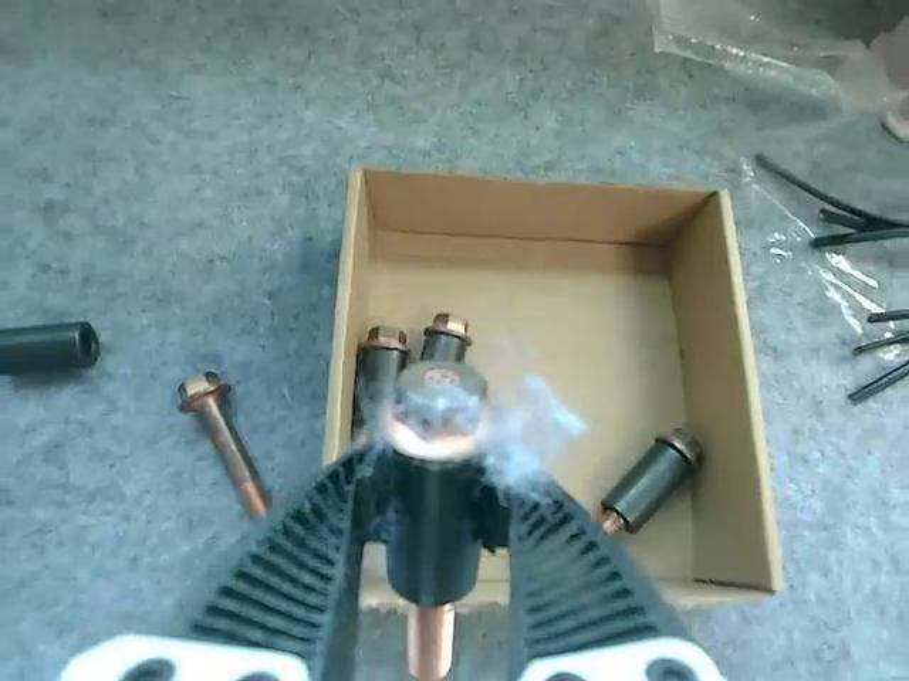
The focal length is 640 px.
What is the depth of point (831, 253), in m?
0.316
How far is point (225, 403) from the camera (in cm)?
25.8
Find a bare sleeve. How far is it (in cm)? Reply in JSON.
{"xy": [44, 348], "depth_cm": 24.5}
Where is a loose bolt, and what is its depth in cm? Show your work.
Pixel: (226, 443)
Edges: (197, 377), (243, 505)
Span in the image = √((243 - 197)² + (505 - 377)²) = 136 px
True span ≈ 5.3 cm
Distance = focal length · true span / span in the image = 640 · 5.3 / 136 = 24.9 cm
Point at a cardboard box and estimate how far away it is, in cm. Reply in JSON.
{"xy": [531, 212], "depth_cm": 27.4}
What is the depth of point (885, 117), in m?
0.345
